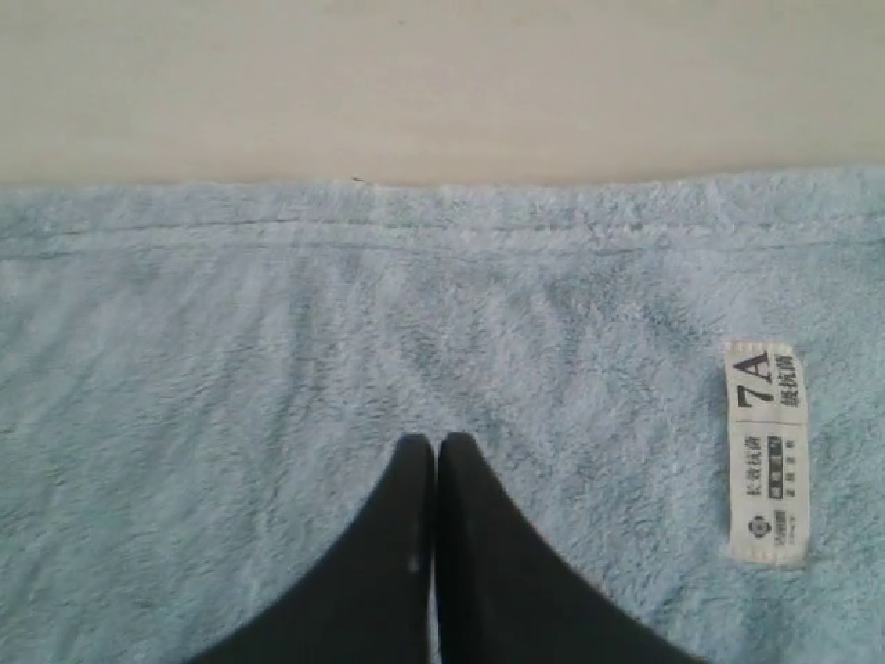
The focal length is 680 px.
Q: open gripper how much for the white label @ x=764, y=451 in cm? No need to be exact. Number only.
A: 2
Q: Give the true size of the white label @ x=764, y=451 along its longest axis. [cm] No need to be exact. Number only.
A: 6
